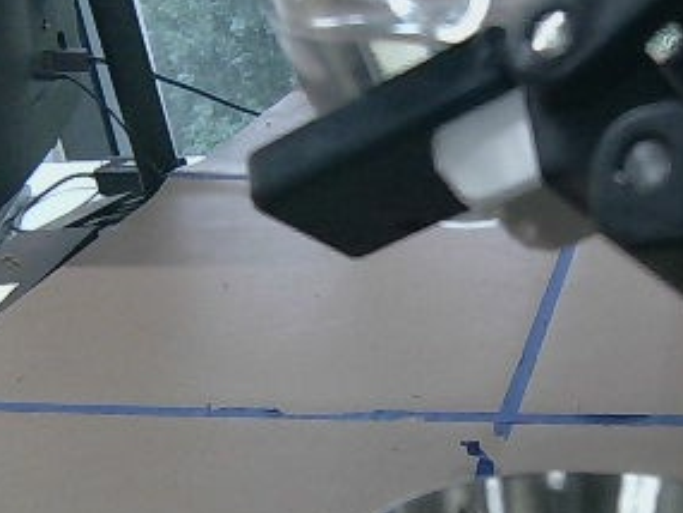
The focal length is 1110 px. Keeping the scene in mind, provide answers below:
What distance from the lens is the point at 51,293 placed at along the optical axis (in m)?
0.861

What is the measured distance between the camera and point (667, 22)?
0.360ft

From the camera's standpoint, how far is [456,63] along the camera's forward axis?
4.91 inches

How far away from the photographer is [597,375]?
2.005ft

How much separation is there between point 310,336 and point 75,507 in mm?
195

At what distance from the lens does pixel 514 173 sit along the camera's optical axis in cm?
11.8

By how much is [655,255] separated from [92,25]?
4.217 feet

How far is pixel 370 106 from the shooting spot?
0.132 m

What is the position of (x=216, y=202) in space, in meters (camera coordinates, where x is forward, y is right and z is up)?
(1.002, -0.107, 0.046)

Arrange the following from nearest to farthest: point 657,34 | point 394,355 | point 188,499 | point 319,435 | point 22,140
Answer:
point 657,34 → point 188,499 → point 319,435 → point 394,355 → point 22,140

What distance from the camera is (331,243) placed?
145mm

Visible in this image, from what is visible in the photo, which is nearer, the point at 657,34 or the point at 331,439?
the point at 657,34

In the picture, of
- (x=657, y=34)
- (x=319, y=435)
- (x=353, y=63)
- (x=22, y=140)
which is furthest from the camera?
(x=22, y=140)

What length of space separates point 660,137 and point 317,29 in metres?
0.048

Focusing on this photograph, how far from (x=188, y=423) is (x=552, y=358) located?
21.2 centimetres

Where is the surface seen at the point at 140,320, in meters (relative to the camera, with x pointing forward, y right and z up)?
(0.791, -0.137, -0.045)

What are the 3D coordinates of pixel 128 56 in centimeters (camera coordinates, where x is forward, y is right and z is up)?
(113.1, -20.3, 19.2)

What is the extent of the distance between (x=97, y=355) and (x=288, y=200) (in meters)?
0.629

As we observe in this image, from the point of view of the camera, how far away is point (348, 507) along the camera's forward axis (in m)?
0.538

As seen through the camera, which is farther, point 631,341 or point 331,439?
point 631,341

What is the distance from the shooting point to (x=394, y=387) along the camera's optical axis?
25.19 inches

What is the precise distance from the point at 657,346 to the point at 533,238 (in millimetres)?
535

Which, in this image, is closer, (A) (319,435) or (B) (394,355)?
(A) (319,435)
